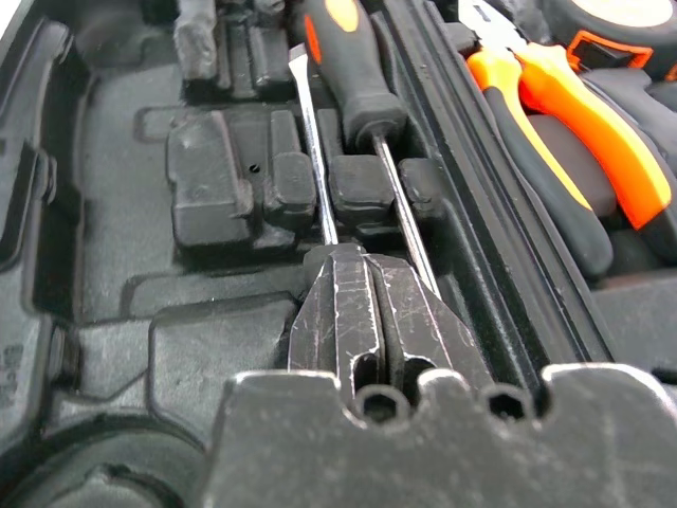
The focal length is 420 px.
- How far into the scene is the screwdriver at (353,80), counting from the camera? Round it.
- ~15 centimetres
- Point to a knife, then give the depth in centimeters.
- The camera can't see the knife from here.
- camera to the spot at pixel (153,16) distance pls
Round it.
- ~18 centimetres
